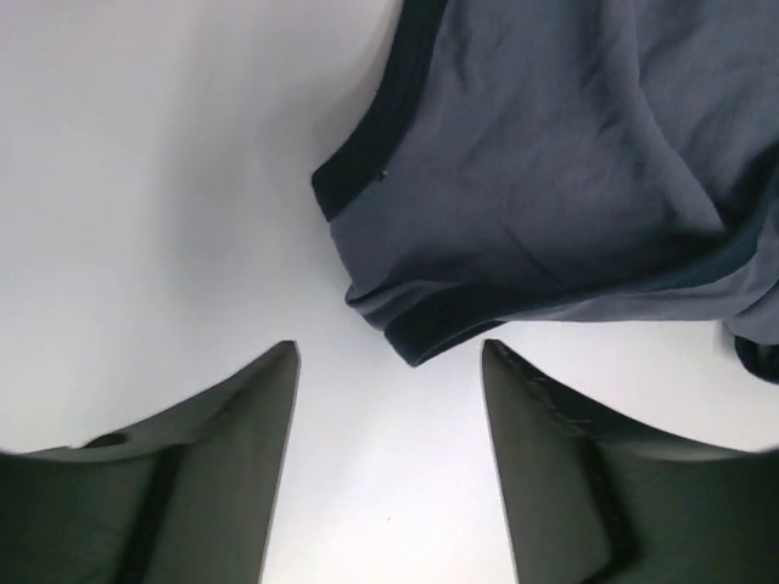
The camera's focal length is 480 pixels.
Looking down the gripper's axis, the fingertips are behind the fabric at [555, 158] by 7.7 centimetres.
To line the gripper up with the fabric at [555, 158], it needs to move 6.7 centimetres right.
